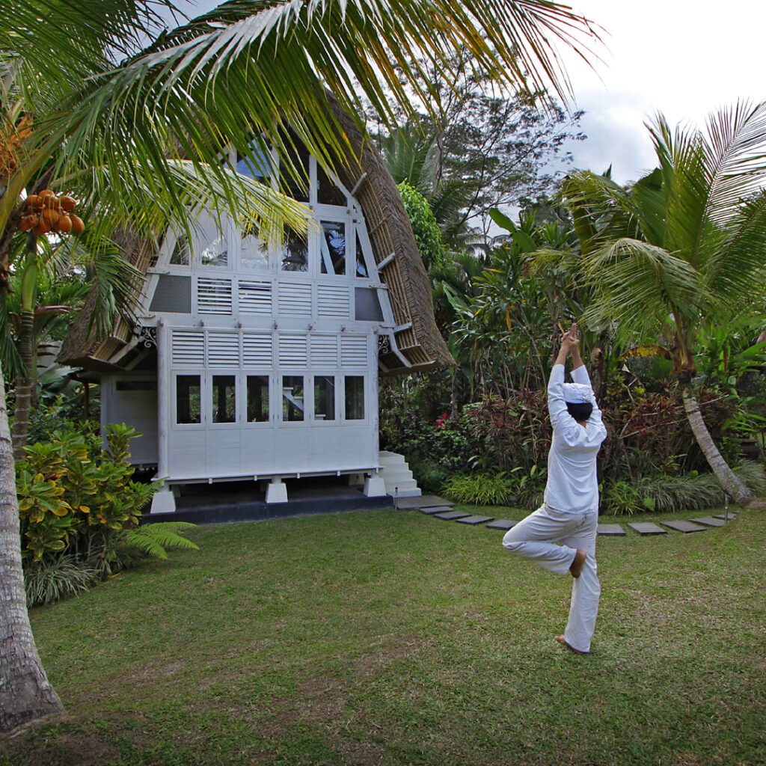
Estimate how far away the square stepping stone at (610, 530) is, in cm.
723.8
